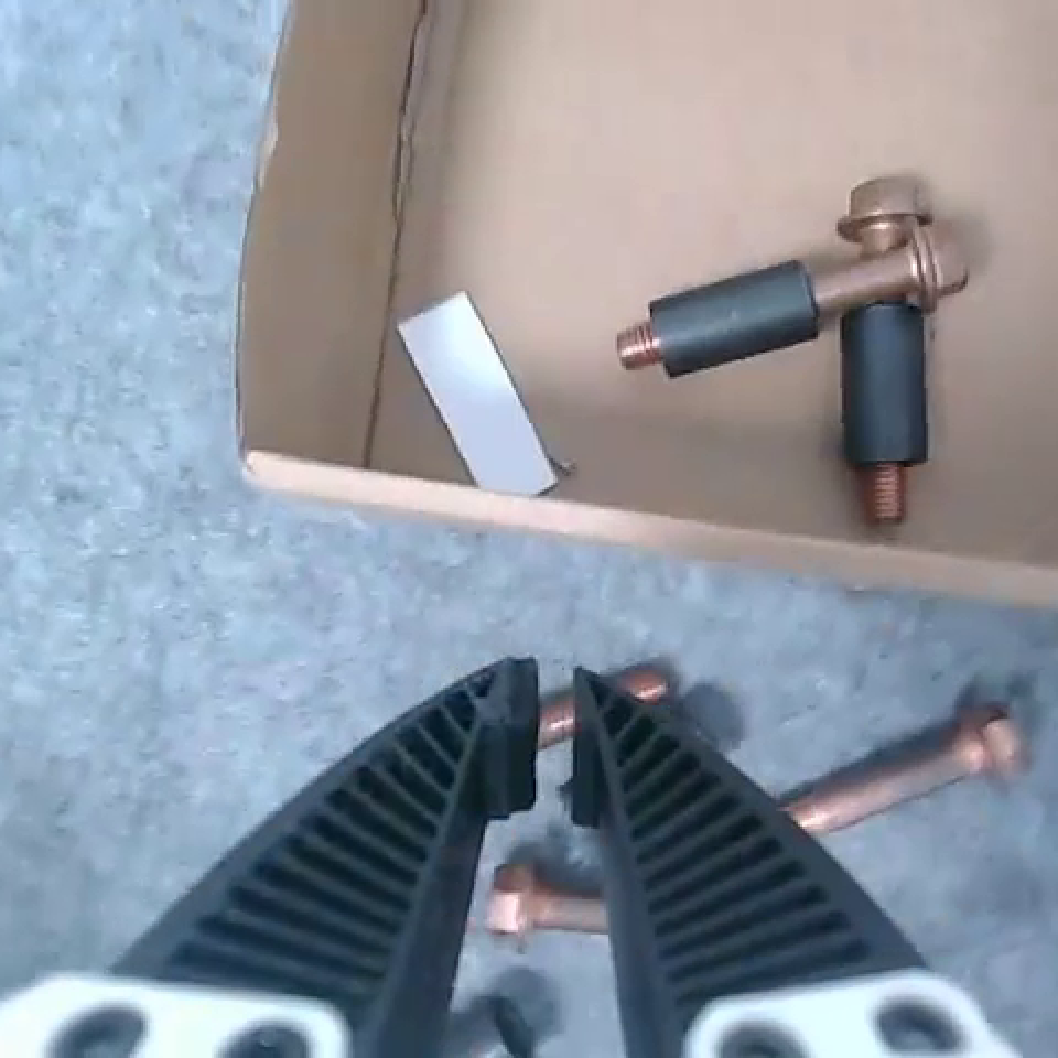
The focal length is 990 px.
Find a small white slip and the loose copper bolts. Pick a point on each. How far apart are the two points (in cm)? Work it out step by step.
Small white slip: pixel (474, 397), depth ≈ 23.2 cm
Loose copper bolts: pixel (898, 772), depth ≈ 21.7 cm
Offset across the image ≈ 12.6 cm
Depth offset = 23.2 - 21.7 = 1.5 cm
Total distance = √(offset across the image² + depth offset²) = √(12.6² + 1.5²) = 12.7 cm
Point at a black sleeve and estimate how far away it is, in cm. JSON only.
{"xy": [743, 322], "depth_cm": 21.4}
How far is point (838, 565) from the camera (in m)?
0.16
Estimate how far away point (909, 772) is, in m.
0.22
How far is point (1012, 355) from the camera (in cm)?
23.1
